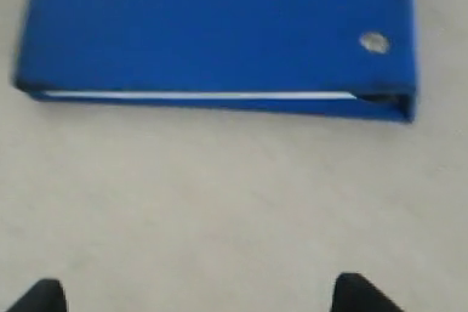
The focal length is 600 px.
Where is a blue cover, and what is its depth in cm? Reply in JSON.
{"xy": [234, 0], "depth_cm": 22.3}
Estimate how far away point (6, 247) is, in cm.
21.9
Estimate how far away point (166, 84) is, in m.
0.216
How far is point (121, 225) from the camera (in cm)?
21.5
